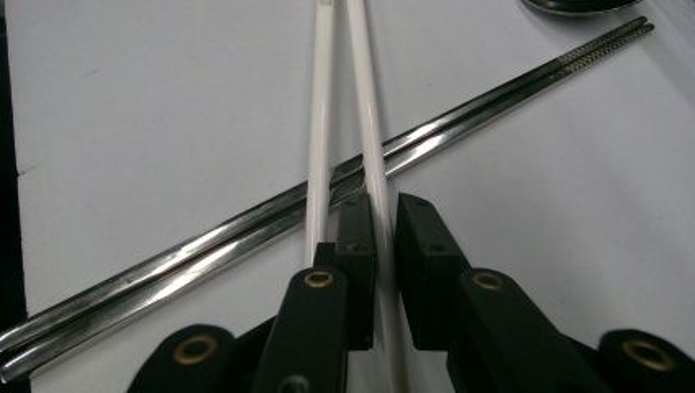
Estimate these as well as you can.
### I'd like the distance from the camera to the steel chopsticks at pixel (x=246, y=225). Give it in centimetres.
approx. 11.4cm

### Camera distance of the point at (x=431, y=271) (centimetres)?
approx. 7.0cm

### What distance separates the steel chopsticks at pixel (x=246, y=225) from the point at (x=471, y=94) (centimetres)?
approx. 9.1cm

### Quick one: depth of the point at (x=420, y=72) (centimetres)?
approx. 13.3cm

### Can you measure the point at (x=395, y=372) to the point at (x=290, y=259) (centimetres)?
approx. 4.5cm

